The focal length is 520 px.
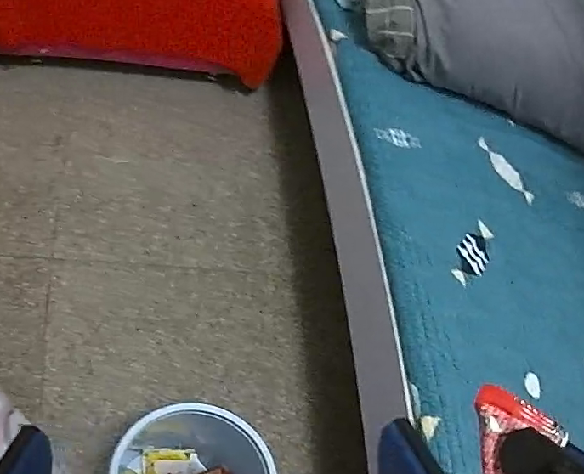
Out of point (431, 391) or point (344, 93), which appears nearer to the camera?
point (431, 391)

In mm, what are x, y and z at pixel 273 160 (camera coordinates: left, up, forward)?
(47, 201, 1374)

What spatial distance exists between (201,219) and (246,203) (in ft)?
0.42

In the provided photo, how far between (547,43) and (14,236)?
4.008ft

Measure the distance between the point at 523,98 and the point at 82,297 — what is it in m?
1.05

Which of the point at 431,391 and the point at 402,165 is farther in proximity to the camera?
the point at 402,165

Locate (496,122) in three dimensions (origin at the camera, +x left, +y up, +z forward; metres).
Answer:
(-0.479, 0.270, 1.135)

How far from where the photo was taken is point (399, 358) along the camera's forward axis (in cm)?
72.7

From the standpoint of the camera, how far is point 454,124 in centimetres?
104.9

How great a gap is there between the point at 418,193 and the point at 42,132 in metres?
0.88

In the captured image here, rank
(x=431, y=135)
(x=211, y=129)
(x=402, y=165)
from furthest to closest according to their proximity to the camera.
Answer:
1. (x=211, y=129)
2. (x=431, y=135)
3. (x=402, y=165)

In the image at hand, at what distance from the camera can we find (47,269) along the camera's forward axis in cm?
98.8

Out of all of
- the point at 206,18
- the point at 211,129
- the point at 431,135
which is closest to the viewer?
the point at 431,135

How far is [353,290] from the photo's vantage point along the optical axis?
2.876 feet

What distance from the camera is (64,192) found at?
110.0 centimetres

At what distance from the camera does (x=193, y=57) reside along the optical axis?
1305mm

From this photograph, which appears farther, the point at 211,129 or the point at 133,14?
the point at 211,129

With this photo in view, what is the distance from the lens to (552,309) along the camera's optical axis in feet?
2.89

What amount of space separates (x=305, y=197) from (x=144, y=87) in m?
0.53

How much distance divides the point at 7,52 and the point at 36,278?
2.115 ft

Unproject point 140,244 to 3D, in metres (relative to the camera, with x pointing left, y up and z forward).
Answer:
(0.327, -0.013, 1.105)

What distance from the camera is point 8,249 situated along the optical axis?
0.98 meters

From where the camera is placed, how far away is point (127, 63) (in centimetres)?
138.3
